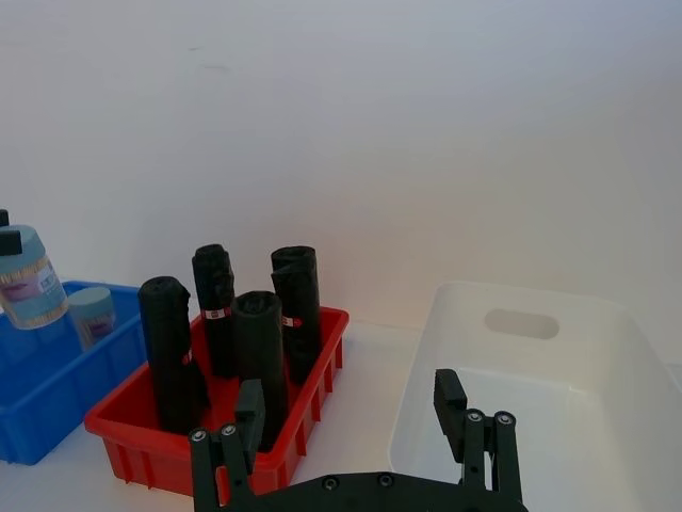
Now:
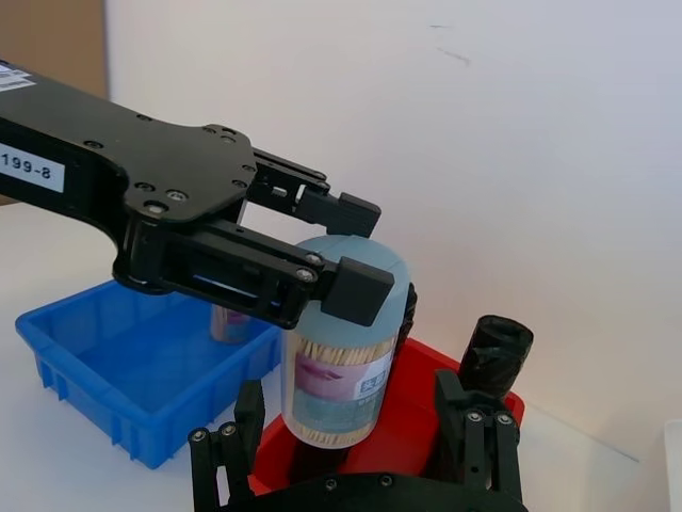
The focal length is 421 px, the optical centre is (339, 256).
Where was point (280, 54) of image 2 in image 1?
[87, 104]
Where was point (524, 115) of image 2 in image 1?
[281, 98]
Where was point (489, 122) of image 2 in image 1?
[260, 110]
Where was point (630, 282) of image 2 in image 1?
[399, 198]
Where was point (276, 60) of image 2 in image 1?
[85, 110]
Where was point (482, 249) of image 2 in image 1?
[295, 211]
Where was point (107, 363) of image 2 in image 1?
out of view
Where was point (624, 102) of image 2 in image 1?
[339, 69]
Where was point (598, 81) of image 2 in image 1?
[317, 59]
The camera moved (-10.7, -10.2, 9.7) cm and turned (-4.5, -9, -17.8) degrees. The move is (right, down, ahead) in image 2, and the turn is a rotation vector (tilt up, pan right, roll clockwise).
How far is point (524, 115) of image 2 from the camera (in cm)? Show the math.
Match in image 1: (281, 98)
Lens distortion: small
Corrected for the turn = (281, 98) rotated by (4.5, 9, 17.8) degrees = (404, 59)
Shift in x = 404 - 524 = -120 px
Pixels from centre = 404 - 339 = 65 px
Depth = (focal length * move right - pixels from centre * move ahead) / shift = (421 * (-10.7) - 65 * 9.7) / (-120) = (-4504.7 - 630.5) / (-120) = -5135.2 / (-120) = 42.8 cm
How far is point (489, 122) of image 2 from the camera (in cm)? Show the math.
Match in image 1: (260, 110)
Lens distortion: small
Corrected for the turn = (260, 110) rotated by (4.5, 9, 17.8) degrees = (379, 66)
Shift in x = 379 - 489 = -110 px
Pixels from centre = 379 - 339 = 40 px
Depth = (focal length * move right - pixels from centre * move ahead) / shift = (421 * (-10.7) - 40 * 9.7) / (-110) = (-4504.7 - 388) / (-110) = -4892.7 / (-110) = 44.5 cm
